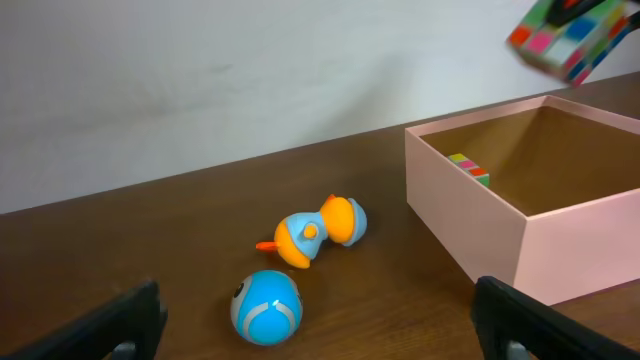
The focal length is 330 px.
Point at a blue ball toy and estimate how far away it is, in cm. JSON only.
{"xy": [267, 301], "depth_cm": 25.0}
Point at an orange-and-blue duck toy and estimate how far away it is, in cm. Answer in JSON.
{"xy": [336, 224], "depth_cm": 34.6}
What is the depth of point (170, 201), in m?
0.529
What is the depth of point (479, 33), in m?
0.597
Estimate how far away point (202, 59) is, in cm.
53.1
